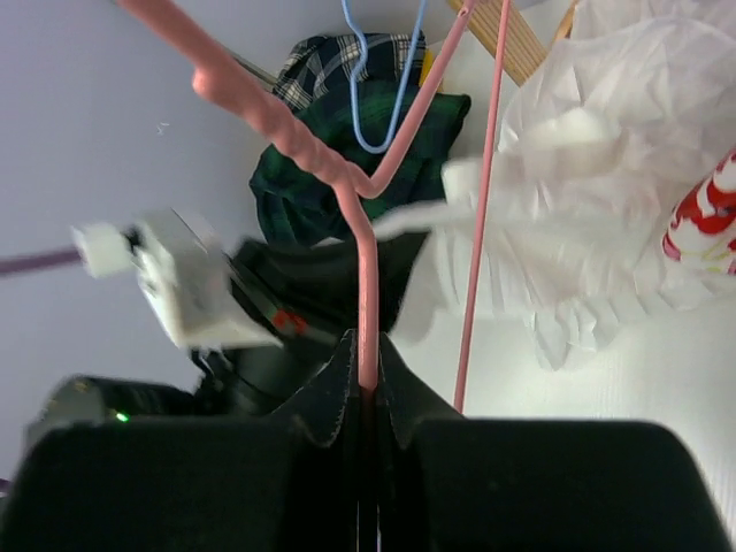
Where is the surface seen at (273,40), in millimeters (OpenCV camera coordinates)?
(-189, -456, 848)

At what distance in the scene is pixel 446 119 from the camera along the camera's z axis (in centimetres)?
58.6

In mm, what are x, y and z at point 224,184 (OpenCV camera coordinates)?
(-302, -197, 918)

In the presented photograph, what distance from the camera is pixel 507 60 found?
50.8cm

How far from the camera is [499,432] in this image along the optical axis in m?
0.033

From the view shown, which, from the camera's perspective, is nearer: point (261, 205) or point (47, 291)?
point (47, 291)

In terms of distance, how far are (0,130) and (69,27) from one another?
0.668 feet

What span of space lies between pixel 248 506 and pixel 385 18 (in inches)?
33.20

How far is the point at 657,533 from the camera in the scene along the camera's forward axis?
29 mm

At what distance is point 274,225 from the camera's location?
91.7cm

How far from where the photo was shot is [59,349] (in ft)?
2.320

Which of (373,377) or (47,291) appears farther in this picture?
(47,291)

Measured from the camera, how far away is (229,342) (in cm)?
21.4

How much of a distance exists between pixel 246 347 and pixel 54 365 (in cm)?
64.0

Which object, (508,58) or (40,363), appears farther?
(40,363)

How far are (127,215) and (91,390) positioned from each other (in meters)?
0.674

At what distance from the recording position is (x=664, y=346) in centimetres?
48.6
